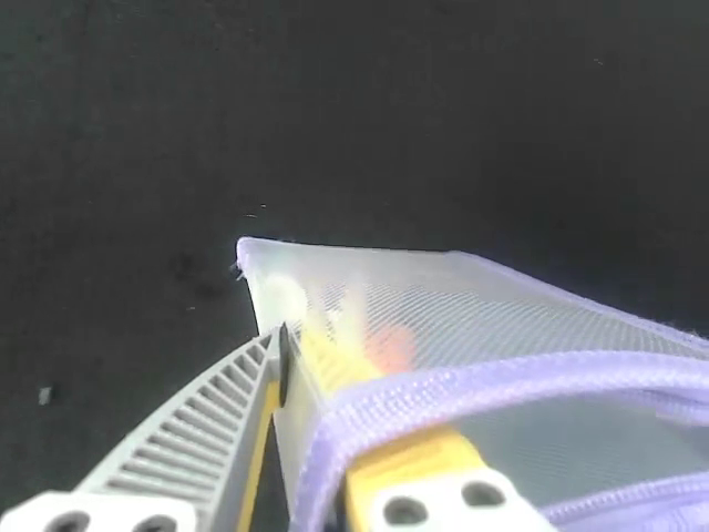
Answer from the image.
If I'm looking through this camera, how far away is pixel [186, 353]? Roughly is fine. about 26 cm
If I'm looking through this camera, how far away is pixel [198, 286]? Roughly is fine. about 26 cm
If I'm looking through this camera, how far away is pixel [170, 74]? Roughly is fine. about 26 cm
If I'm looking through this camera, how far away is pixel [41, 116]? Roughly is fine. about 25 cm
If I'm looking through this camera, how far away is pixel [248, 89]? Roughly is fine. about 26 cm
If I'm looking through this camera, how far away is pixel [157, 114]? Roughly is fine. about 26 cm
